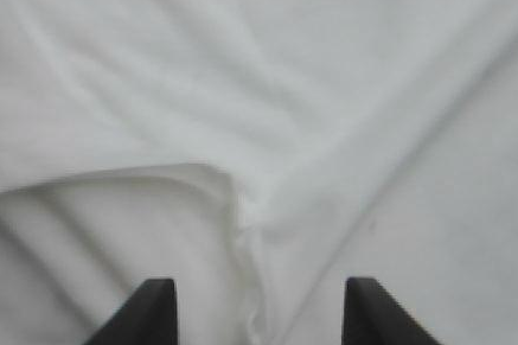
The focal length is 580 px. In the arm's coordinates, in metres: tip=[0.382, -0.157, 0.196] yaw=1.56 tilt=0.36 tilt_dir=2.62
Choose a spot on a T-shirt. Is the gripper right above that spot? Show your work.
T-shirt: pixel (253, 230)
Going straight down, the gripper lands at: (211, 232)
Error right in the image ~ 0.017 m
Error up in the image ~ -0.001 m
Image right, in the arm's axes = (cos(yaw), sin(yaw)) = (cos(1.56), sin(1.56)) = (0.011, 1.000)
Image up, in the arm's axes = (-sin(yaw), cos(yaw)) = (-1.000, 0.011)
Move = error right * image right + error up * image up = 0.017 * (0.011, 1.000) + (-0.001) * (-1.000, 0.011) = (0.001, 0.017) m
New position = tip + move = (0.382, -0.157) + (0.001, 0.017) = (0.383, -0.140) m
Distance to move = sqrt(0.001**2 + 0.017**2) = 0.017 m
Lined up (within 0.02 m)? 0.017 < 0.02, so yes
